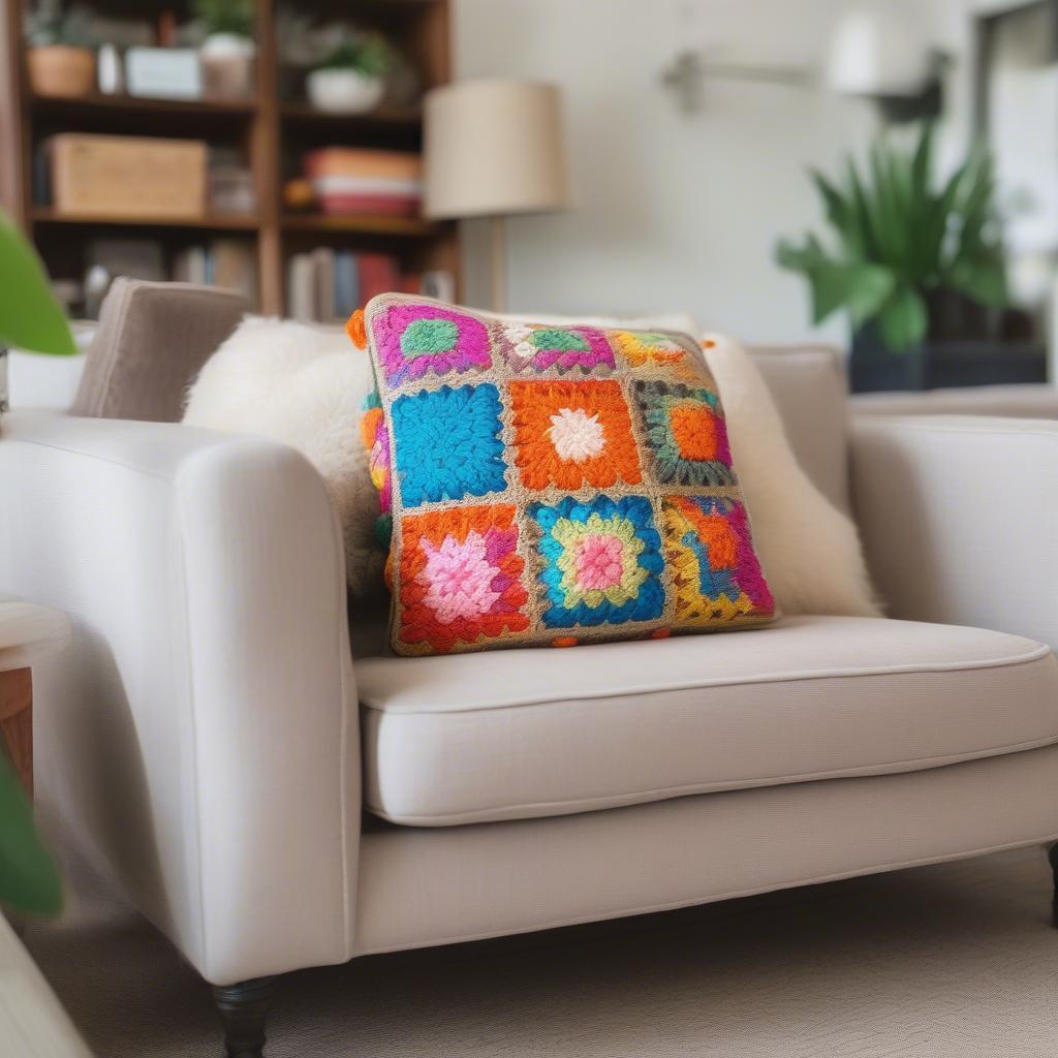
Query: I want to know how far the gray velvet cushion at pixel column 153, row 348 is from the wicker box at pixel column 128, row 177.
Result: 2.04 meters
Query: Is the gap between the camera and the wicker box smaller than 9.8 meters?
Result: yep
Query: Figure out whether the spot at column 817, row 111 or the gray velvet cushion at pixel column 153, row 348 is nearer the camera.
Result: the gray velvet cushion at pixel column 153, row 348
